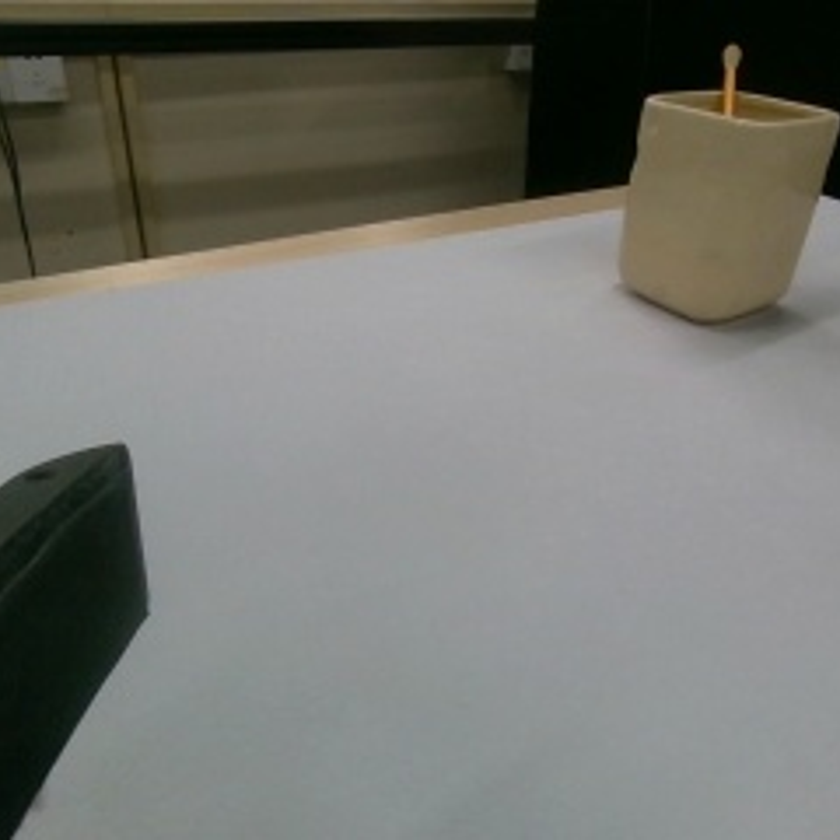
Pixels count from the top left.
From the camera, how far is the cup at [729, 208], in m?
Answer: The cup at [729, 208] sits about 0.386 m away.
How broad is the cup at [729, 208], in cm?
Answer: Best guess: 9.5 cm.
